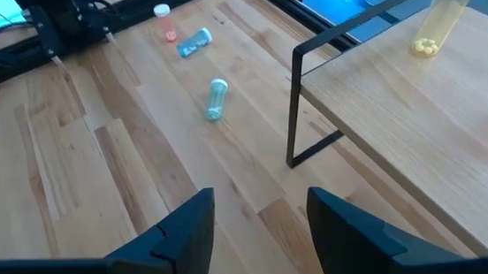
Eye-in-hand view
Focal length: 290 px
Question: From fingertips to the small medicine bottle at (441, 13), what's the distance? Give it in metres.
Answer: 0.226 meters

